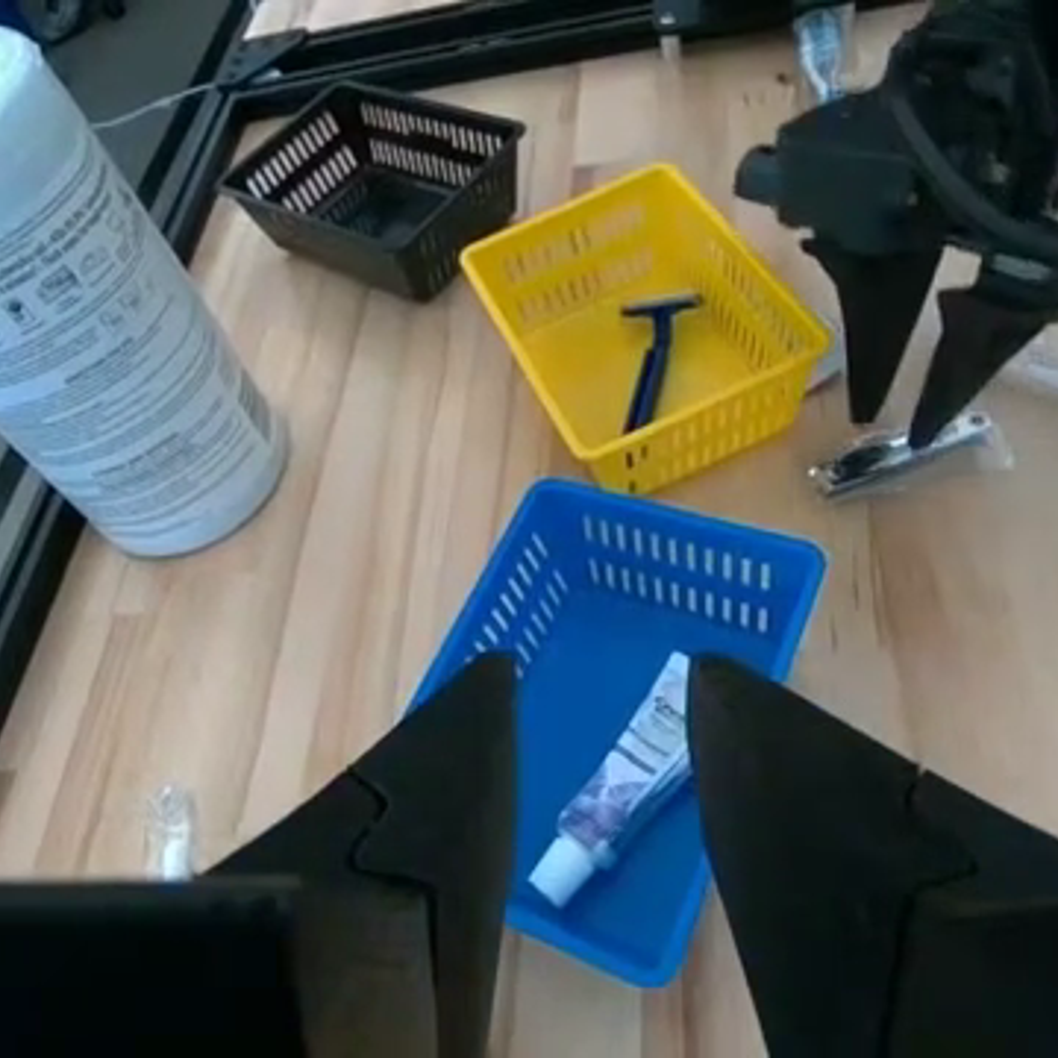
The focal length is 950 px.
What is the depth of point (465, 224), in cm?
51.6
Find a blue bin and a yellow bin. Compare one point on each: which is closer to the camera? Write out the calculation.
Blue bin: pixel (624, 583), depth: about 38.6 cm
Yellow bin: pixel (633, 245), depth: about 47.5 cm
Compare the depths: 38.6 < 47.5
Closer: blue bin
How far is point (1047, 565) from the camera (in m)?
0.36
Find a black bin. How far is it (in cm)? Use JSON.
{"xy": [377, 186], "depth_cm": 60.4}
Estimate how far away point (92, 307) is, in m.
0.36
